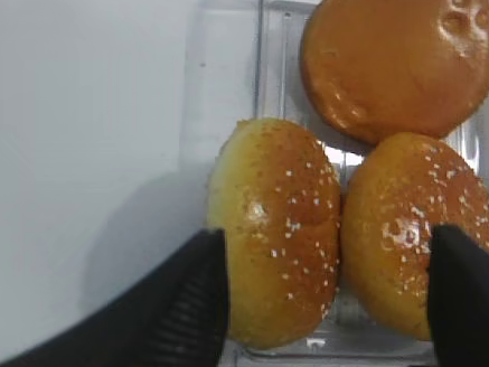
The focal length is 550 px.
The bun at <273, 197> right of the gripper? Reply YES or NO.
NO
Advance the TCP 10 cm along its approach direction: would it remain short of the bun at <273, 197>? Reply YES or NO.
NO
